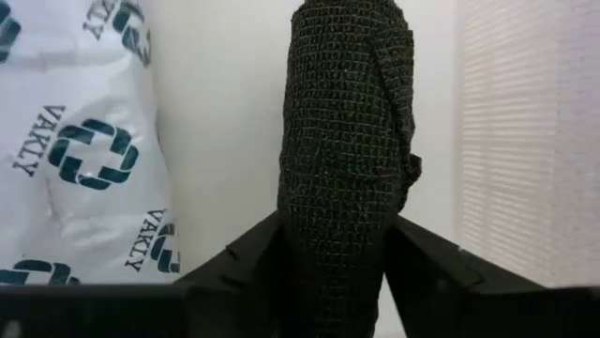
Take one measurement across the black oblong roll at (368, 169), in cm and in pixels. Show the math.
Actual size ≈ 4.2 cm
Endpoints: (280, 169), (420, 169)
Size in the image = 420 - 280 = 140 px
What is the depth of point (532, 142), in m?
0.160
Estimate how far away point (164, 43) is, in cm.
13.6
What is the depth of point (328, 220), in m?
0.077
